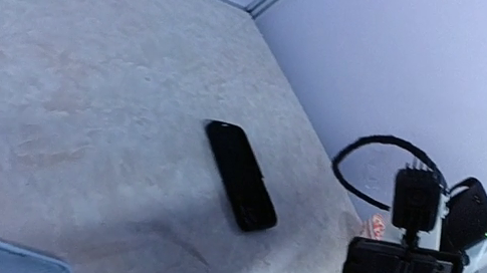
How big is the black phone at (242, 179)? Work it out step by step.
Real span ≈ 15.3 cm
Endpoints: (222, 121), (260, 229)
Apparent span = √((260 − 222)² + (229 − 121)²) = 114 px
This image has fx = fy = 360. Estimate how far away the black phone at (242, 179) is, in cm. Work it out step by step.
Distance = focal length × real span / apparent span = 360 × 15.3 / 114 = 48.3 cm
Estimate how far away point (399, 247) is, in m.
0.259
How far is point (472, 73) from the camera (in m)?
0.660
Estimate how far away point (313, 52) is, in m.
0.861
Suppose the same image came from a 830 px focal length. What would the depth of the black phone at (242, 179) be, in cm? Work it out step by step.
Distance = focal length × real span / apparent span = 830 × 15.3 / 114 = 111.4 cm
